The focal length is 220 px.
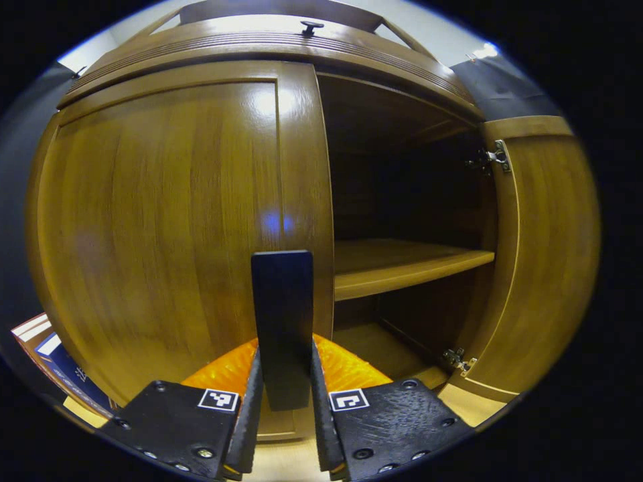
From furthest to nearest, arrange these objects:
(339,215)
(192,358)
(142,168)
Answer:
(339,215)
(192,358)
(142,168)

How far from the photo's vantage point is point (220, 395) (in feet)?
0.183

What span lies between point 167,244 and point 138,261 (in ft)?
0.086

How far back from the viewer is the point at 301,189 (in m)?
0.123

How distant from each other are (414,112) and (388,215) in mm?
301

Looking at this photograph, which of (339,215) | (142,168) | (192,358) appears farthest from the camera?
(339,215)

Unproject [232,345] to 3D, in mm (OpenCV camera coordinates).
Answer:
(-58, 83, 122)

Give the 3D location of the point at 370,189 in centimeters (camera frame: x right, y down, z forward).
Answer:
(13.1, -15.2, 53.7)

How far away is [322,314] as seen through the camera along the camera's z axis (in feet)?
0.430

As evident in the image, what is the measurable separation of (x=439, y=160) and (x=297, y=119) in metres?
0.305

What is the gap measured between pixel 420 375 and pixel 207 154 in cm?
46.8

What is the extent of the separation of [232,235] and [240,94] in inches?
4.49

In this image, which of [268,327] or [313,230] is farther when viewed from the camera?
[313,230]

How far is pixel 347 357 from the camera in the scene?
3.83 inches

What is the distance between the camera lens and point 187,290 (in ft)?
0.360

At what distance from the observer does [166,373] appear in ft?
0.345

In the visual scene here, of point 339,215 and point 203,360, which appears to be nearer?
point 203,360

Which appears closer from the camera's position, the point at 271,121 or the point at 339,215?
the point at 271,121

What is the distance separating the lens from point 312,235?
4.97 inches

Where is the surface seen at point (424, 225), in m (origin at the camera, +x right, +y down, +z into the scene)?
(0.199, -0.032, 0.376)

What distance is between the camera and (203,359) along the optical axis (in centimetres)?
11.6

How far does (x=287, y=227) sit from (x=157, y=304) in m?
0.104

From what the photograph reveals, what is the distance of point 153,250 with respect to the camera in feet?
0.328
